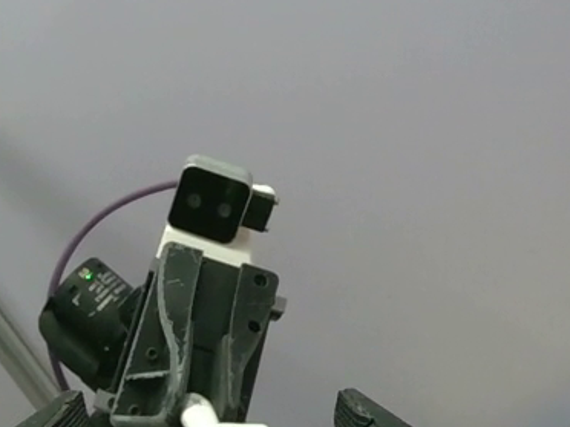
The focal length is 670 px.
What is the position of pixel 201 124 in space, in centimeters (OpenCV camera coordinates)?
(-8.8, -9.1, 68.2)

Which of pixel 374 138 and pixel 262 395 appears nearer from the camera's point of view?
pixel 374 138

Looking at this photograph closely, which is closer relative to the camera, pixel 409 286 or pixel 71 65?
pixel 71 65

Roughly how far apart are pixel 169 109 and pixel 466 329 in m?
0.402

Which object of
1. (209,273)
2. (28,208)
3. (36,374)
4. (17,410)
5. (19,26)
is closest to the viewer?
(209,273)

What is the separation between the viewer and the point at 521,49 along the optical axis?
2.222 feet

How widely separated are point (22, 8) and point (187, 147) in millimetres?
216

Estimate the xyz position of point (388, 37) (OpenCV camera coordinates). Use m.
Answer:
(0.099, -0.172, 0.667)

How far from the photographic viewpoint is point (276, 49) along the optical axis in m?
0.665

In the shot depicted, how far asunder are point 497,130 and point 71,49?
0.439 meters

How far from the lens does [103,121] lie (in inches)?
26.73

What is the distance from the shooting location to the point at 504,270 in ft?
2.414

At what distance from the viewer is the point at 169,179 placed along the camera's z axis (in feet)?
2.282

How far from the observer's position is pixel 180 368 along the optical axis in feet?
0.911

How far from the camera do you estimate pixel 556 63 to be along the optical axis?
68.2 cm

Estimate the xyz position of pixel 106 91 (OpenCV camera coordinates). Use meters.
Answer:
(-0.184, -0.126, 0.672)

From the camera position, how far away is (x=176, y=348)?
0.293 m

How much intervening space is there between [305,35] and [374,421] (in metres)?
0.587

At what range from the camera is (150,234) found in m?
0.718

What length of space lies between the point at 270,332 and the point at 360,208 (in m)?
0.173

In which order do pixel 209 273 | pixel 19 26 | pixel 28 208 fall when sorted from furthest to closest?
pixel 28 208
pixel 19 26
pixel 209 273

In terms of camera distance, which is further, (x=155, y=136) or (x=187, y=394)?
(x=155, y=136)

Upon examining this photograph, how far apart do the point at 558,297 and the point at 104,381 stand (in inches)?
20.81
